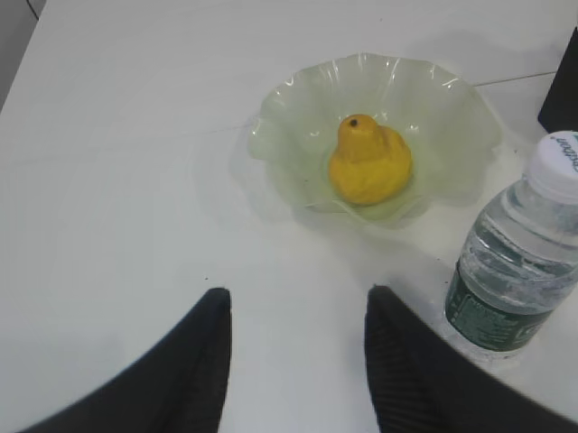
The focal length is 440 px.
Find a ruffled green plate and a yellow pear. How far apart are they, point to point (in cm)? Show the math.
Ruffled green plate: at (424, 100), depth ~ 44.9 cm
Yellow pear: at (368, 163), depth ~ 36.8 cm
Offset in the image plane ~ 10.0 cm
Depth offset = 44.9 - 36.8 = 8.1 cm
Straight-line distance = sqrt(offset in the image plane**2 + depth offset**2) = sqrt(10.0**2 + 8.1**2) = 12.9 cm
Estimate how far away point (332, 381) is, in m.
0.31
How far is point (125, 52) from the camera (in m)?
0.62
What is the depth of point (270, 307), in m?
0.35
